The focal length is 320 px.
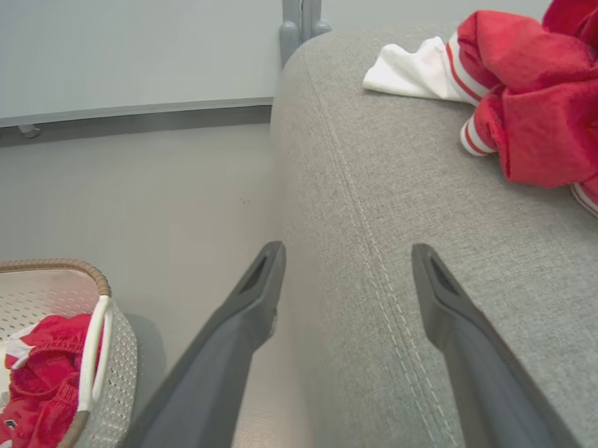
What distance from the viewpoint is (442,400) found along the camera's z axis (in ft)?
0.449

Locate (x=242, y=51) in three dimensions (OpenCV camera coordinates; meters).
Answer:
(-0.116, -0.356, 0.673)

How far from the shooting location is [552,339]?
13.1 cm

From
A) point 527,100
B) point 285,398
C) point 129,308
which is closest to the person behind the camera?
point 527,100

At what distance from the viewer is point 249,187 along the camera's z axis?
0.674 metres

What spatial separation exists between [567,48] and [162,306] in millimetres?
553

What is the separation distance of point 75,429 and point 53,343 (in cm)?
16.4

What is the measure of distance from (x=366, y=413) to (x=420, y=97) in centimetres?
22.7

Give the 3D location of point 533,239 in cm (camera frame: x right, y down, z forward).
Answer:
(12.6, 0.9, 15.8)

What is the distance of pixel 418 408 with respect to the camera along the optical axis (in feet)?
0.468

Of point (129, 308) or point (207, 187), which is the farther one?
point (207, 187)

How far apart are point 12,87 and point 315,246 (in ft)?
2.480

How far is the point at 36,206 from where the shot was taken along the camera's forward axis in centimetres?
64.9

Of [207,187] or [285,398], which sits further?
[207,187]

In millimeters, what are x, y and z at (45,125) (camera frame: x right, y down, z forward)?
(-595, -232, 803)

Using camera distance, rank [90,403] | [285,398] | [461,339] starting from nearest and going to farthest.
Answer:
[461,339], [90,403], [285,398]

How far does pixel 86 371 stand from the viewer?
0.307m

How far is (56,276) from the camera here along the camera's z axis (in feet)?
1.321

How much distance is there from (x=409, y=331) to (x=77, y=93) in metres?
0.796

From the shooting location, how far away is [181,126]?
0.803 meters

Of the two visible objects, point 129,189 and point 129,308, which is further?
point 129,189

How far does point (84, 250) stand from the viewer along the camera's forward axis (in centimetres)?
58.4

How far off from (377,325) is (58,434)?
374 mm
